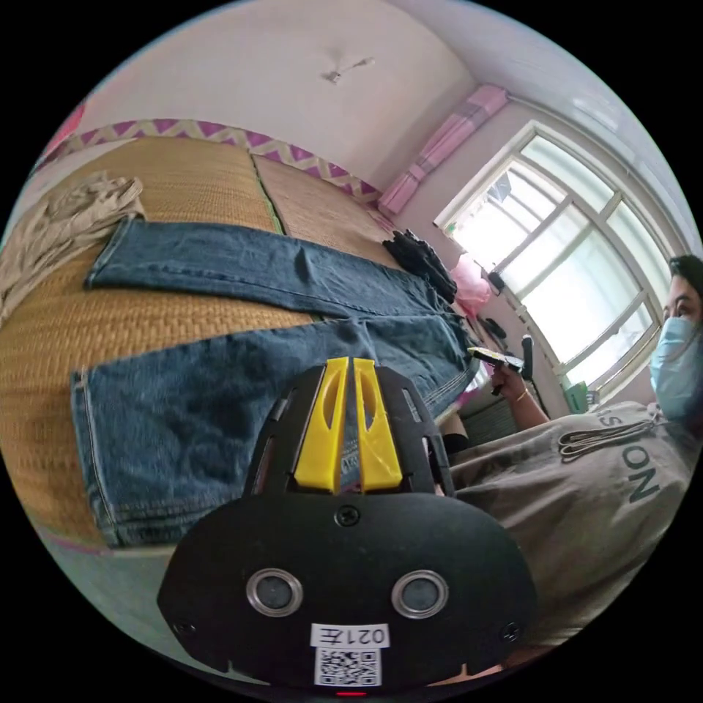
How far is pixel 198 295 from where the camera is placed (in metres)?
0.262

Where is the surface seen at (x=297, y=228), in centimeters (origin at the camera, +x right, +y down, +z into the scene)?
(-20.1, -47.6, 65.2)

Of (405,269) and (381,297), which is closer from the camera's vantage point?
(381,297)

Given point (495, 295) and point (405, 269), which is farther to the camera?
point (495, 295)

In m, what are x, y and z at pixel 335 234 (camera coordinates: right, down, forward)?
(-0.079, -0.557, 0.833)

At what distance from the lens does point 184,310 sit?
236 millimetres

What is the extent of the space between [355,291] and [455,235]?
2475 mm

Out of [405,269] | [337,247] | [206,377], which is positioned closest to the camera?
[206,377]

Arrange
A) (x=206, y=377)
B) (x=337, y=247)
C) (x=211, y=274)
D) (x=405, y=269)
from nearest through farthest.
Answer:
(x=206, y=377) → (x=211, y=274) → (x=337, y=247) → (x=405, y=269)

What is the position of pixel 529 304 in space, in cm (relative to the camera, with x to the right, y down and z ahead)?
(191.4, -58.3, 171.4)

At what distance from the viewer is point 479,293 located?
1.592 metres

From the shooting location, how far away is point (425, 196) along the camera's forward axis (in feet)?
7.002

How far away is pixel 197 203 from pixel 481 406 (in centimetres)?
264.5

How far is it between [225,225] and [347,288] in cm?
36.3

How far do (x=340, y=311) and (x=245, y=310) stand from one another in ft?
0.690

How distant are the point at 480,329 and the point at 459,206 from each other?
1.711 m

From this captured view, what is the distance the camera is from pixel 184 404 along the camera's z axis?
176 millimetres

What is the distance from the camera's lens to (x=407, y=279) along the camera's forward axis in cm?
89.0

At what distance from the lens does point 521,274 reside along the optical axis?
1.724 m

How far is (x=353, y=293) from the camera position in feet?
1.796

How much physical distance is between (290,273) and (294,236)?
0.271 metres

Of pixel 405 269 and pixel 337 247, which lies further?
pixel 405 269

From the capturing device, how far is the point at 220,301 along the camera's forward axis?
0.933ft
